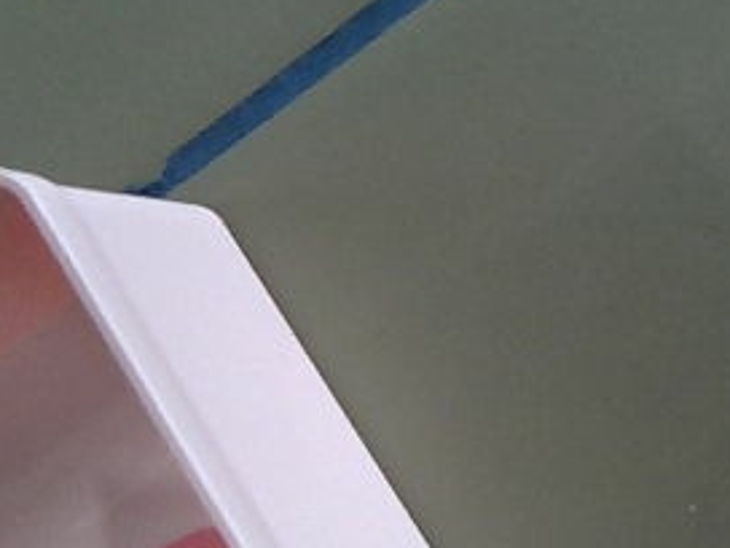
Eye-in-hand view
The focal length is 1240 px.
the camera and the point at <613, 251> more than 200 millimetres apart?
yep
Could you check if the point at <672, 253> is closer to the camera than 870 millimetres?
yep
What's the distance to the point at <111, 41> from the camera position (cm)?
Roughly 41.2 centimetres.
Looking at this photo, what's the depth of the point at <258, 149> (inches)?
Estimated at 15.6 inches.
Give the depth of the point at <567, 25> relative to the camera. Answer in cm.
About 35.9 centimetres from the camera.
